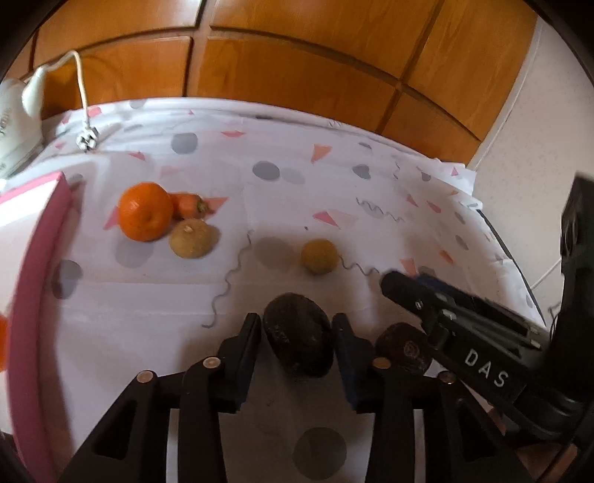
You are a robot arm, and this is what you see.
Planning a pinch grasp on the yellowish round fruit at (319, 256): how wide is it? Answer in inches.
Approximately 1.1 inches.
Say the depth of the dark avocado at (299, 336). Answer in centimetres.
It's roughly 9.7 centimetres from the lens.
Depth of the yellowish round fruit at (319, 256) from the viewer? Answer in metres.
That's 0.158 metres.
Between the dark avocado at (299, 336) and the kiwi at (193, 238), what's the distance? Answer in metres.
Roughly 0.085 metres.
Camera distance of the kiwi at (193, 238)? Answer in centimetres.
About 12.9 centimetres from the camera.
